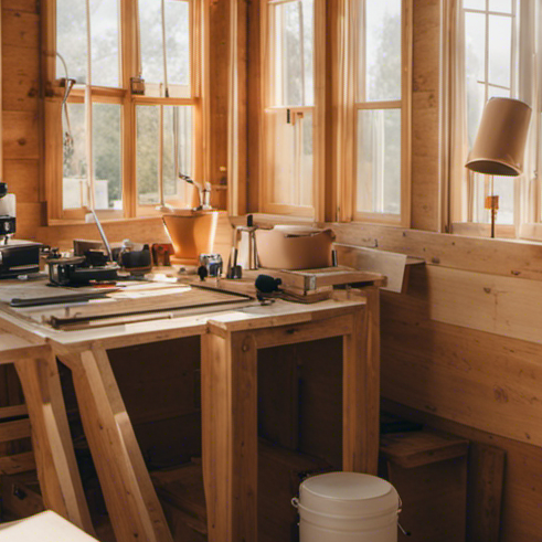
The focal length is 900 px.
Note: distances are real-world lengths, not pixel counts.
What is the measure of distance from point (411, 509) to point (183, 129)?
292 centimetres

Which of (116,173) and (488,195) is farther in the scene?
(116,173)

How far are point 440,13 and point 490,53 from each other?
34 centimetres

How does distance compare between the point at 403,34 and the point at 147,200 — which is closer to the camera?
the point at 403,34

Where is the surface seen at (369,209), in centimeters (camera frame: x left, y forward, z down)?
(-56, 509, -35)

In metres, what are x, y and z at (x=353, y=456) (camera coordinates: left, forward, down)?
(-0.37, 3.95, 0.82)

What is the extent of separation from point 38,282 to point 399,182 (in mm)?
1981

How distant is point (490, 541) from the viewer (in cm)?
424

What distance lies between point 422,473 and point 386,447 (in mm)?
208

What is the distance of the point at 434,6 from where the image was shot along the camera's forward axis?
4.48 metres

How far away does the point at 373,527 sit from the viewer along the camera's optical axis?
136 inches

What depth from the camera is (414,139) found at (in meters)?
4.65

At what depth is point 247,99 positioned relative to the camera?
5883 mm

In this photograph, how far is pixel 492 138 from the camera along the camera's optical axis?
12.2 ft

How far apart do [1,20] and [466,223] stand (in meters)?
2.78

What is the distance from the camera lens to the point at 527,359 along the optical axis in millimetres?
4077

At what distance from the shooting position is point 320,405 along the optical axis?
5.22 m

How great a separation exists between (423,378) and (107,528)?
72.2 inches

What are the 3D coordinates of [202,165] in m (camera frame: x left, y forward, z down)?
(0.44, 5.89, -0.69)

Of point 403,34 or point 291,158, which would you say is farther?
point 291,158

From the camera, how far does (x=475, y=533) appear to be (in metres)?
4.32
